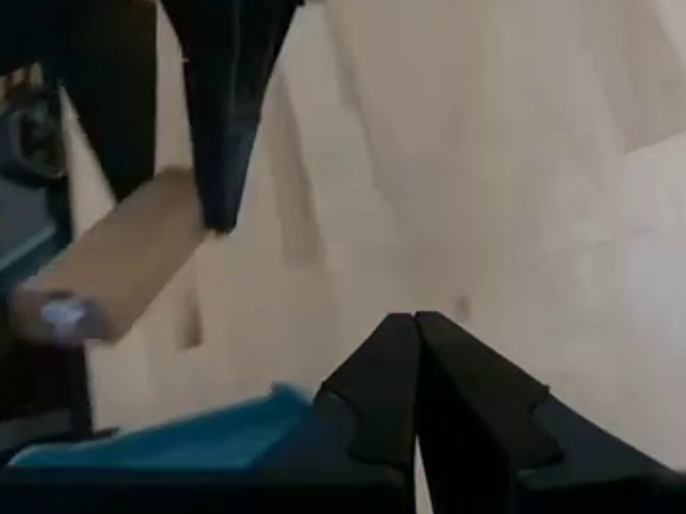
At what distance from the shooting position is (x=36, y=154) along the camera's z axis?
457 millimetres

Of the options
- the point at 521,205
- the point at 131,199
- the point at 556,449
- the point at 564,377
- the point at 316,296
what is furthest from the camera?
the point at 316,296

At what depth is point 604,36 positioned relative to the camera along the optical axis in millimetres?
372

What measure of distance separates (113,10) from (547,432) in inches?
7.25

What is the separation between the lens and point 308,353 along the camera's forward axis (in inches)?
15.60

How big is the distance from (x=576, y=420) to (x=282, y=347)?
1.130ft

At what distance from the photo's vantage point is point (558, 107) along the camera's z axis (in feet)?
1.224

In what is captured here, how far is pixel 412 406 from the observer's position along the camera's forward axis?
71mm

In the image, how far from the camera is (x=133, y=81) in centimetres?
20.0

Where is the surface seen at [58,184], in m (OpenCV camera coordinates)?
(-0.212, -0.055, 0.476)

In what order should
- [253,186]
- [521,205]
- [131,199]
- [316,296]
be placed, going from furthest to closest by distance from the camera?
[253,186], [316,296], [521,205], [131,199]

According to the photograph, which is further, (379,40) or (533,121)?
(379,40)

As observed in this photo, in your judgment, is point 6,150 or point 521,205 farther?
point 6,150

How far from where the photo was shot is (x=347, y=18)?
434 mm

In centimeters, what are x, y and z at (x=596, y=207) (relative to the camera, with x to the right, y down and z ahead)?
(14.3, -2.8, 35.5)

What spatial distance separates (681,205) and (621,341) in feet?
0.266

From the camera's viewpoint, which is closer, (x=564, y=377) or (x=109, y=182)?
(x=109, y=182)

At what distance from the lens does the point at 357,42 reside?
428 millimetres

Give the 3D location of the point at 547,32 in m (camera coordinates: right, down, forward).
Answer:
(0.126, -0.139, 0.384)

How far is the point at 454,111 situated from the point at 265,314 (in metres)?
0.176

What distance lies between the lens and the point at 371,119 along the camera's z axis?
1.354 ft

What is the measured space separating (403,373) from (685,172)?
12.80 inches

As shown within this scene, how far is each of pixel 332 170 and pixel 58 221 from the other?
22.0cm
